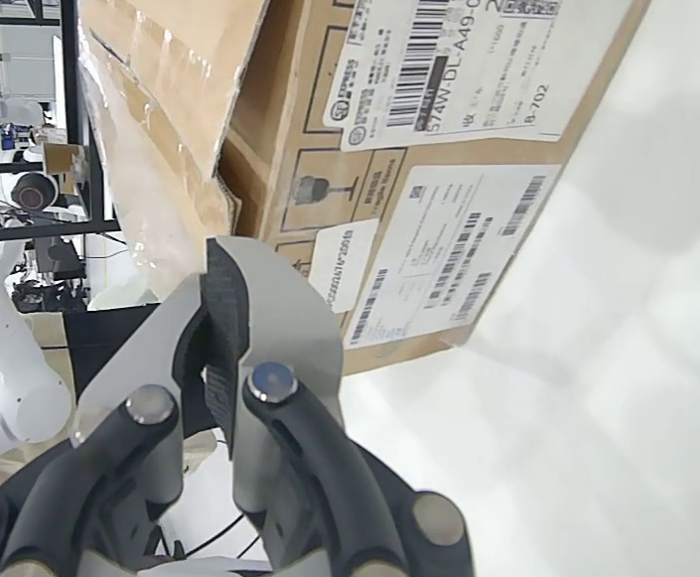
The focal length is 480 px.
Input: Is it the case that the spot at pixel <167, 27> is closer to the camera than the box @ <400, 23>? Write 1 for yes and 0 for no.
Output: 0
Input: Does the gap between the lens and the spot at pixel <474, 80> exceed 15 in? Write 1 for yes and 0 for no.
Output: 0
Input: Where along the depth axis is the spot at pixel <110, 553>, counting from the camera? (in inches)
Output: 2.8 in.
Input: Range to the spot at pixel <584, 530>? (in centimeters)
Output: 28.3 cm.
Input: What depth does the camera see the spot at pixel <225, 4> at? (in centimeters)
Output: 14.4 cm.
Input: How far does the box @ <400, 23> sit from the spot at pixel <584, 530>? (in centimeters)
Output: 26.5 cm.
